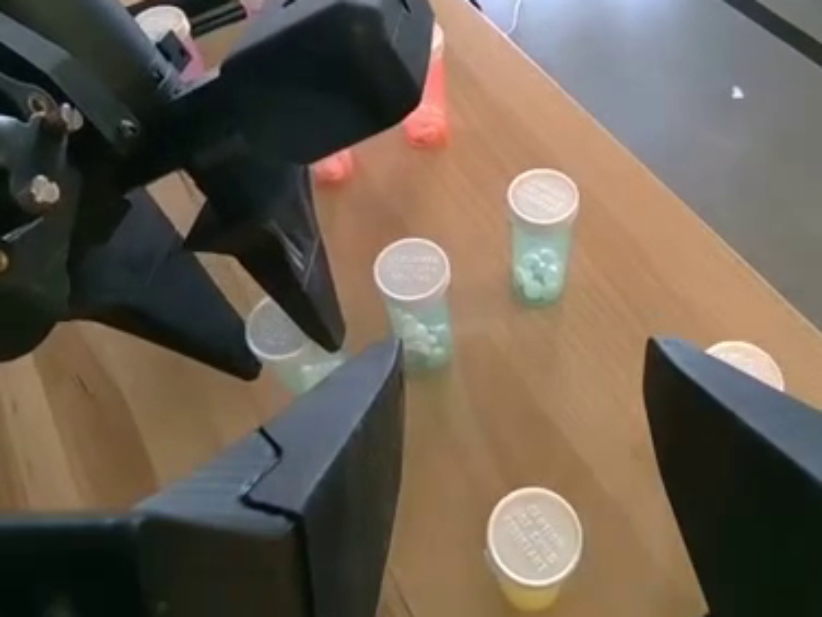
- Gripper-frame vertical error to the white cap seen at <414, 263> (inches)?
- Down 1.5 in
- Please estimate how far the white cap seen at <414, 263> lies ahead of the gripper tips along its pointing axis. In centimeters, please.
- 13.6 cm
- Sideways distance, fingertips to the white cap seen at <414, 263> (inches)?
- Left 1.2 in
